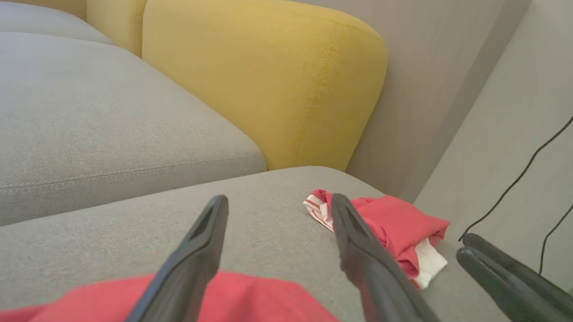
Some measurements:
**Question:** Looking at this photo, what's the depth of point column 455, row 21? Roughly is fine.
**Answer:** 0.67 m.

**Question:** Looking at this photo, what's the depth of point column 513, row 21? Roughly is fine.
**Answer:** 0.70 m.

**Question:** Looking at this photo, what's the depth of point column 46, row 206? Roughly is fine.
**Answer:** 0.34 m.

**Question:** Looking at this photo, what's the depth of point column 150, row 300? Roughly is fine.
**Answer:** 0.06 m.

